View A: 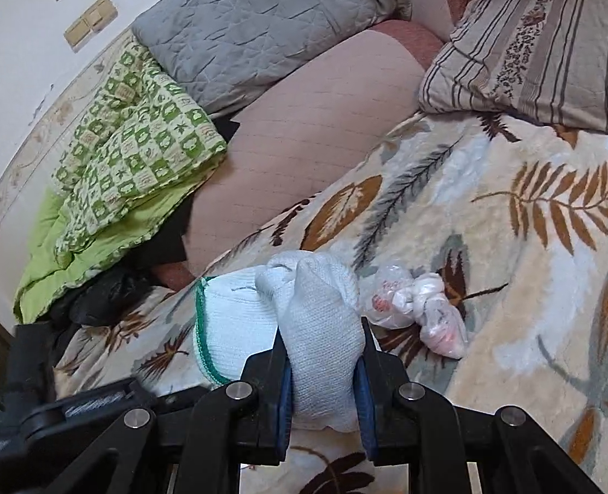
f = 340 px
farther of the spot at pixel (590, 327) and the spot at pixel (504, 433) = spot at pixel (590, 327)
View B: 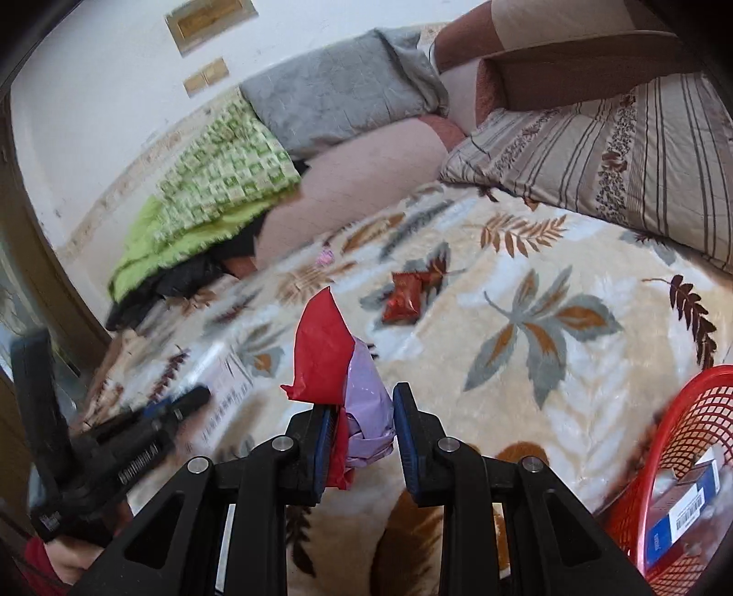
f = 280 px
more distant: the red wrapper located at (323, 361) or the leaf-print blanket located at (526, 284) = leaf-print blanket
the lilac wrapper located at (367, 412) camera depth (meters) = 0.102
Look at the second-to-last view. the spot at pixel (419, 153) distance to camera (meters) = 0.458
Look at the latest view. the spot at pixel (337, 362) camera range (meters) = 0.105
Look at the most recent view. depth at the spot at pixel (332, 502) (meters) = 0.176
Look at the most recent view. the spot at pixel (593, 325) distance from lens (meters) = 0.187
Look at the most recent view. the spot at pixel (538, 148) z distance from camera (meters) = 0.410
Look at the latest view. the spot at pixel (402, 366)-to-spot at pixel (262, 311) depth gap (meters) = 0.213
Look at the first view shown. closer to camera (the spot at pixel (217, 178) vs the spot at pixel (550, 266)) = spot at pixel (550, 266)
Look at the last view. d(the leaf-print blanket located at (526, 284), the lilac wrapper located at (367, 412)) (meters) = 0.253
